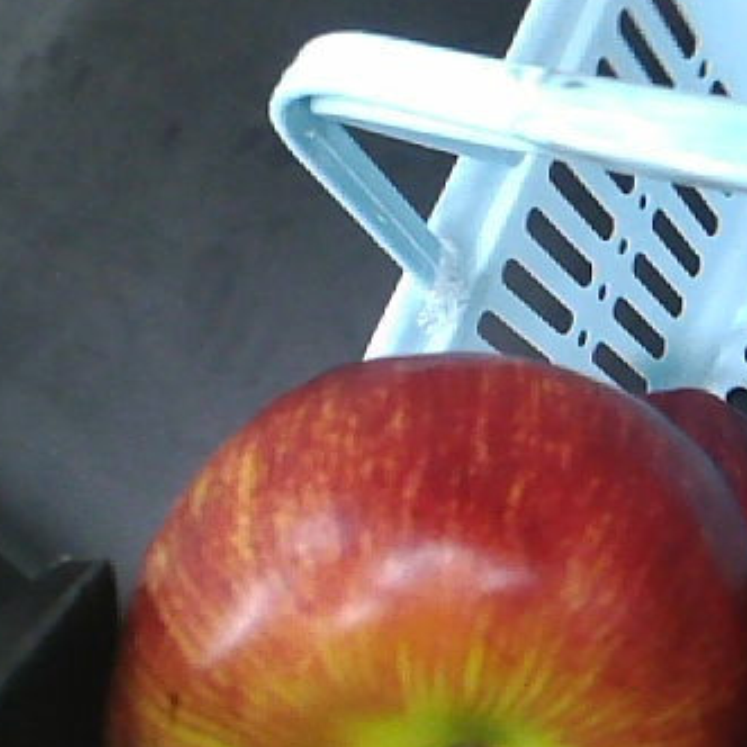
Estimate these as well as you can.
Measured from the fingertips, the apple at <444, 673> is 27 millimeters away.
